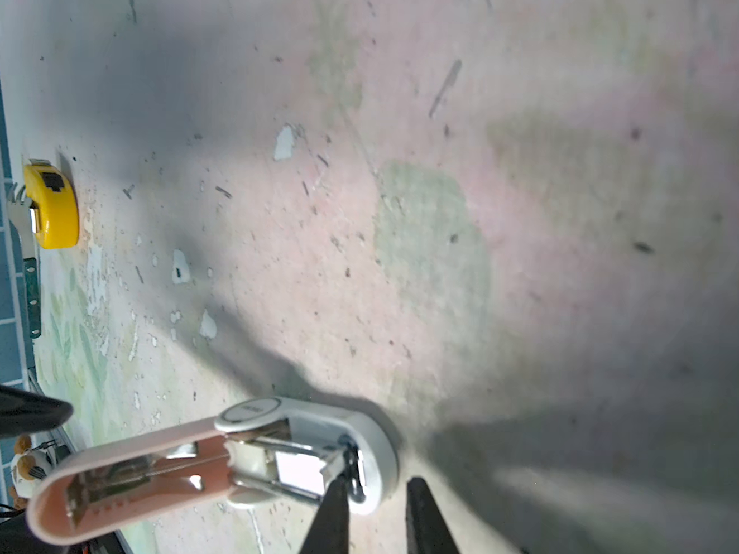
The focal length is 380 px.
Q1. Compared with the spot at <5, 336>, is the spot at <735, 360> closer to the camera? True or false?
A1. true

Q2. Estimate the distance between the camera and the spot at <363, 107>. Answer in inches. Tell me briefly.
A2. Maybe 4.1 inches.

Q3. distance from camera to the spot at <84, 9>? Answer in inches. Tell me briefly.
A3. 9.5 inches, roughly.

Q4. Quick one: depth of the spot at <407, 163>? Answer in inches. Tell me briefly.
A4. About 3.9 inches from the camera.

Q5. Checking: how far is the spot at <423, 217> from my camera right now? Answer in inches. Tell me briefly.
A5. Looks like 3.8 inches.

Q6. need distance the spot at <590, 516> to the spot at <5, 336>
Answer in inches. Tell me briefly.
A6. 30.0 inches

